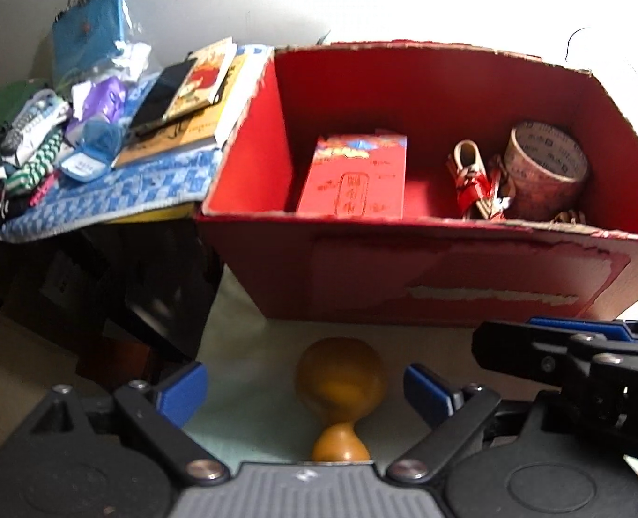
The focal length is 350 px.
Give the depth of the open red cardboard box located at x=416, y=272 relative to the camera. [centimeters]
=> 17.9 centimeters
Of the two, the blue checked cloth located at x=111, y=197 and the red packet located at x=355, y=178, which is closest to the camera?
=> The red packet
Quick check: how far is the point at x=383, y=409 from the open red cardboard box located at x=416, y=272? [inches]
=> 4.1 inches
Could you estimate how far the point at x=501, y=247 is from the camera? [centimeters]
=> 14.7 centimeters
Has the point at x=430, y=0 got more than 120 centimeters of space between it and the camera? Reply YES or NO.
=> NO
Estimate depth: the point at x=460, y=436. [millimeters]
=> 66 millimeters
